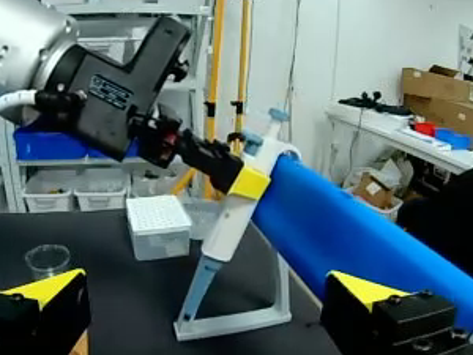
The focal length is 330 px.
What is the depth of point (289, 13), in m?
2.399
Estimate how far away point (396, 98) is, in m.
2.931
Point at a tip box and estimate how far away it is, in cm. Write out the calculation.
Position in the image: (160, 227)
Endpoints: (129, 230), (192, 225)
Apparent span = √((192 - 129)² + (230 - 225)²) = 63 px
True span ≈ 10.9 cm
Depth = focal length × true span / apparent span = 330 × 10.9 / 63 = 57.1 cm
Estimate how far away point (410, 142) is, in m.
1.619
